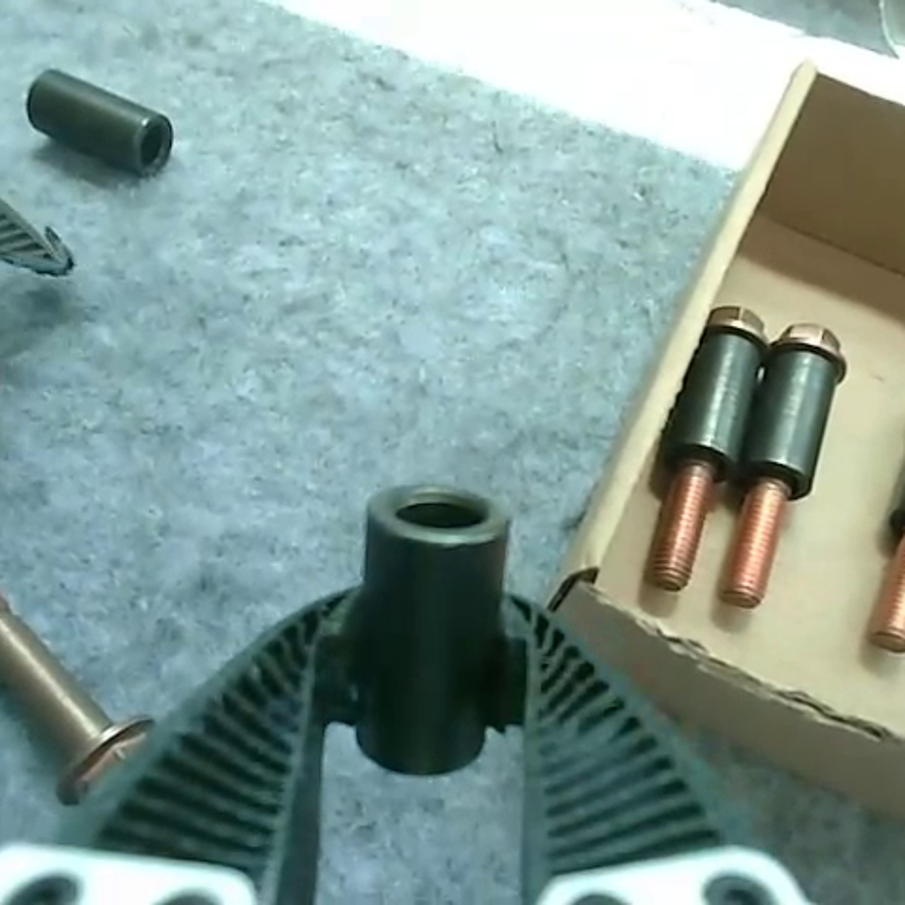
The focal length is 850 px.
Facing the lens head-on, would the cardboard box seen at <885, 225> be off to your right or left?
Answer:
left
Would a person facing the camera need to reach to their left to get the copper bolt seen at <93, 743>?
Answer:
no
